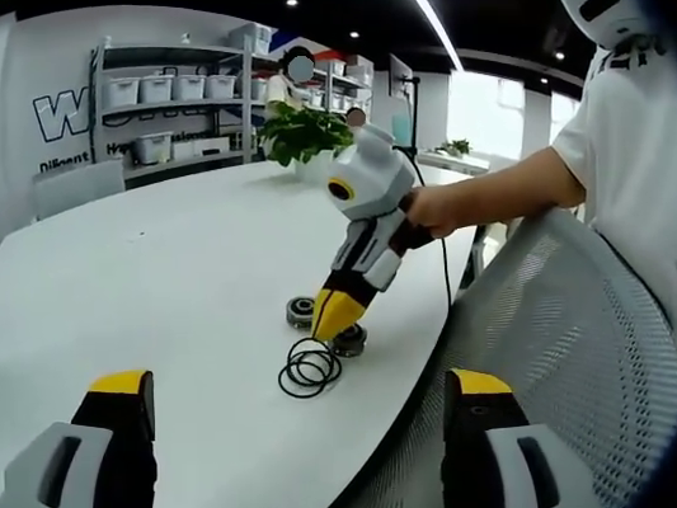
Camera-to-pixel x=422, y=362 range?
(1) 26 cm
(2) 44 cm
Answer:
1
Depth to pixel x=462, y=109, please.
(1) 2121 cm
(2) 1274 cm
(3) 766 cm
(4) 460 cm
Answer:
4
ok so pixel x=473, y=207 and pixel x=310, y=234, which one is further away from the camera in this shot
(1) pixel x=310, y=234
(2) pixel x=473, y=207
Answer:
1
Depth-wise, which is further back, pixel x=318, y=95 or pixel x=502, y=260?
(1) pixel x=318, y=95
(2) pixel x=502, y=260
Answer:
1
